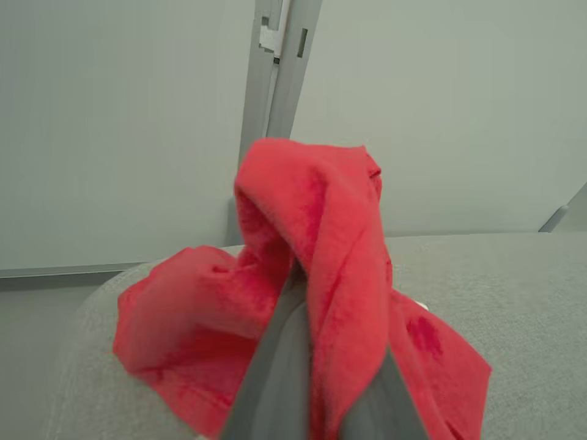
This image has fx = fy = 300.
the spot at pixel <431, 68> / the seat at pixel <563, 318> distance: 39.7 centimetres
farther target (the seat at pixel <563, 318>, the spot at pixel <211, 121>): the spot at pixel <211, 121>
proximity winner the spot at pixel <431, 68> vs the spot at pixel <516, 175>: the spot at pixel <431, 68>
greater camera distance (the spot at pixel <30, 199>, the spot at pixel <153, 238>): the spot at pixel <153, 238>
